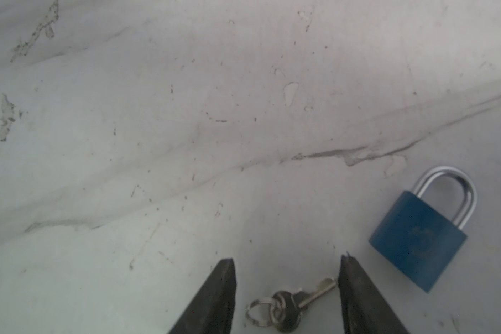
Question: Would a person facing the camera need to reach to their right to get the shiny metal shackle?
Answer: No.

Question: If a pan meant to centre the shiny metal shackle went the right way but far too far, which edge of the view would the shiny metal shackle drift toward, right or left?
Answer: Left.

